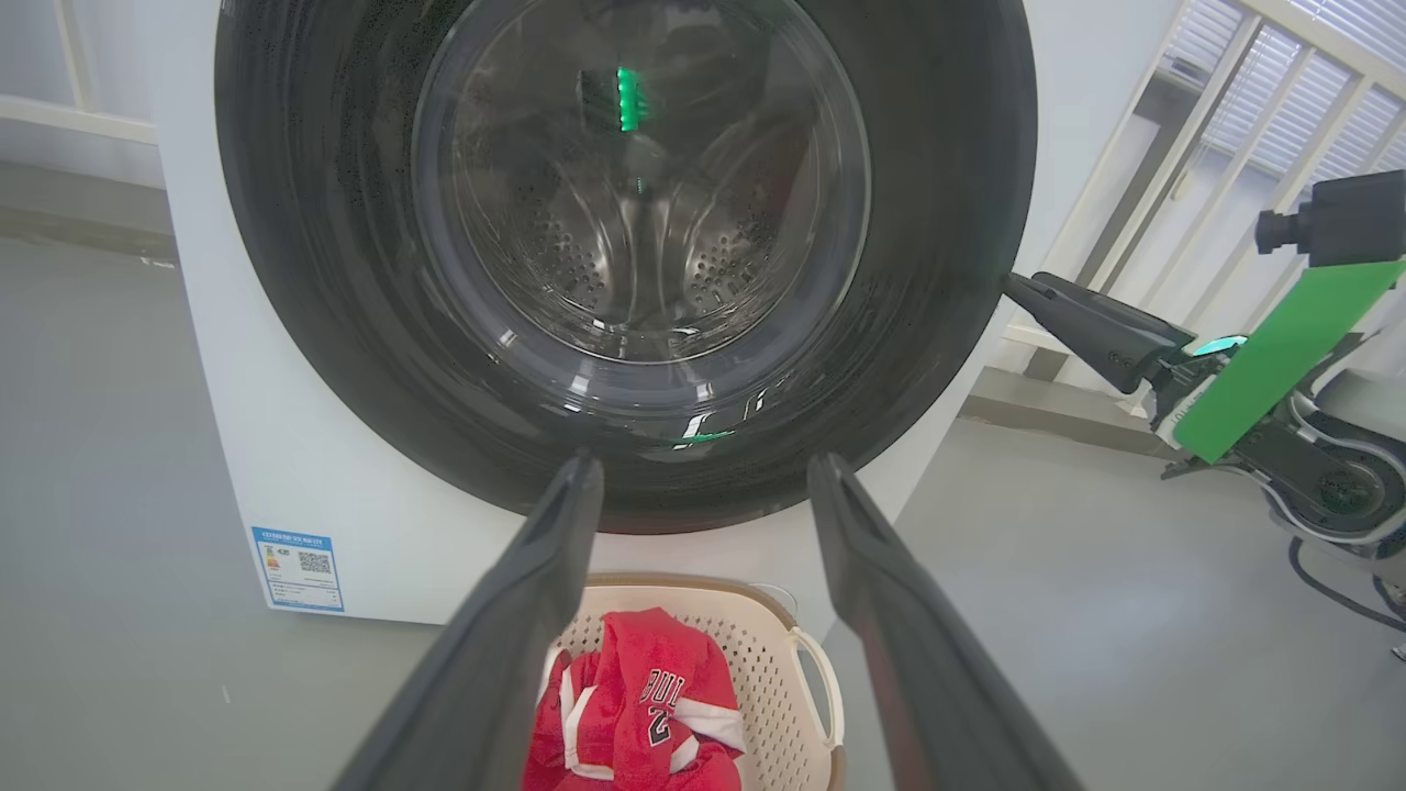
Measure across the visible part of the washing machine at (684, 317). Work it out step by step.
True size: about 56.0 cm
Edges: (193, 317), (991, 317)
Size in the image = 991 - 193 = 798 px
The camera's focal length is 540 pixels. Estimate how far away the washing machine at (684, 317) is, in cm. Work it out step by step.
Distance = focal length * true size / size in the image = 540 * 56.0 / 798 = 37.9 cm
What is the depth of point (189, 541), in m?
0.59
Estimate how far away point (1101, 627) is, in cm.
88.0
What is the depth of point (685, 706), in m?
0.45
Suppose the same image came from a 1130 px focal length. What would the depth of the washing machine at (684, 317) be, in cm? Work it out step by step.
Distance = focal length * true size / size in the image = 1130 * 56.0 / 798 = 79.3 cm
